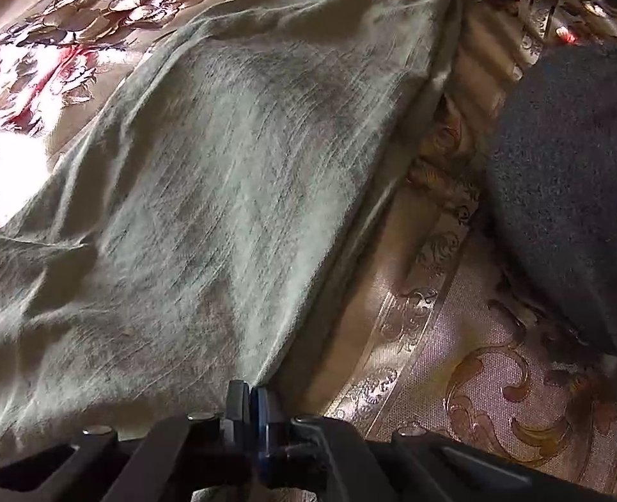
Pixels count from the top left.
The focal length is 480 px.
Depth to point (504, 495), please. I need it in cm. I'd estimate 6.5 cm.
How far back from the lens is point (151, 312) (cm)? Looks like 16.9 cm.
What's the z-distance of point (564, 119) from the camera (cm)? About 15.8 cm from the camera.
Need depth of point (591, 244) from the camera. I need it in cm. The camera is 14.2 cm from point (591, 244).
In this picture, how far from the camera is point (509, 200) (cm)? About 18.0 cm from the camera.
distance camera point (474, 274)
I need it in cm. Estimated at 18.7 cm.
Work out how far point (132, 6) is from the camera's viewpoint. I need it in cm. I'd estimate 36.3 cm.
